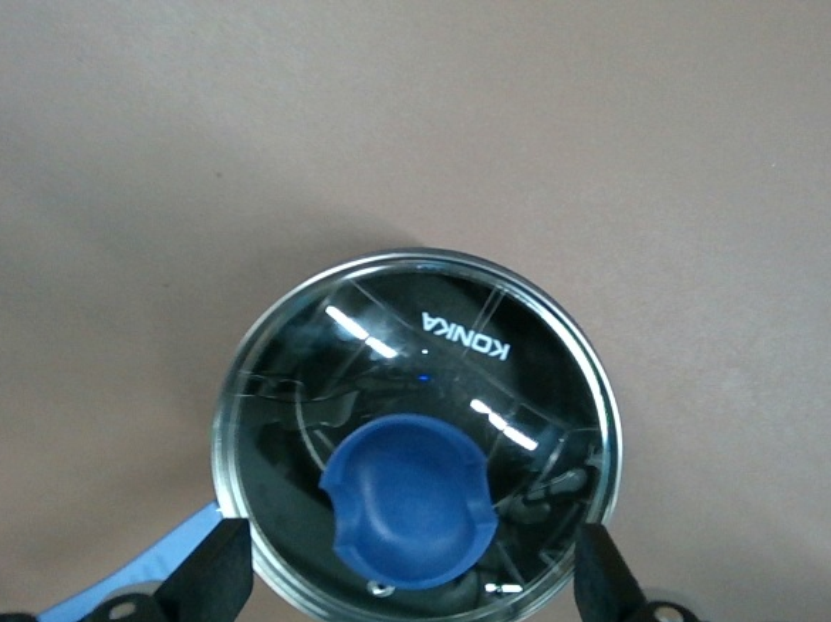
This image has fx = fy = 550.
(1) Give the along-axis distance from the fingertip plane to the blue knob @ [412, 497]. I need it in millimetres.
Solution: Close to 23 mm.
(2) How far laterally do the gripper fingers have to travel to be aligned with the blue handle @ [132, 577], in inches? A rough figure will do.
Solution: 5 in to the left to line up with the blue handle @ [132, 577].
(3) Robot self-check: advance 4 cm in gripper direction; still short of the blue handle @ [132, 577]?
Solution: Yep
